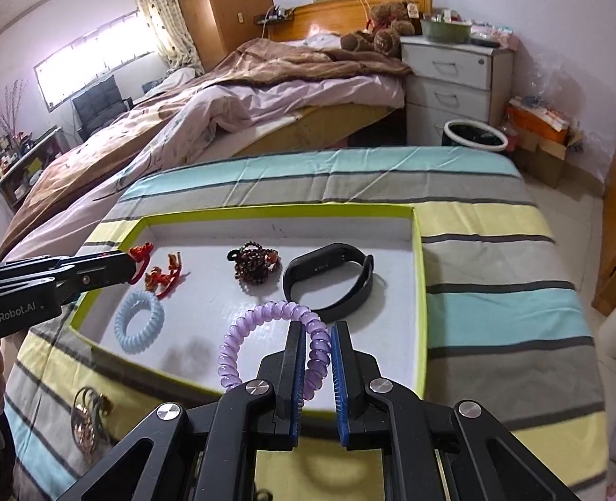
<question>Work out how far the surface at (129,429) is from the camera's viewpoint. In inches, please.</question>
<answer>5.9 in</answer>
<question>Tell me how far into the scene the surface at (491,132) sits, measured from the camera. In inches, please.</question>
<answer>33.7 in</answer>
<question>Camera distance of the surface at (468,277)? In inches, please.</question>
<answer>7.5 in</answer>
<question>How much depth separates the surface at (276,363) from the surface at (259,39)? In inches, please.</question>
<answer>66.6 in</answer>
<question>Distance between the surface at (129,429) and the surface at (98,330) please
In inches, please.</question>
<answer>4.3 in</answer>
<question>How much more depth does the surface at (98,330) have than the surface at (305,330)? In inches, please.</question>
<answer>3.4 in</answer>
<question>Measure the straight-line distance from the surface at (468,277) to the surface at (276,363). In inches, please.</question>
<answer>6.4 in</answer>
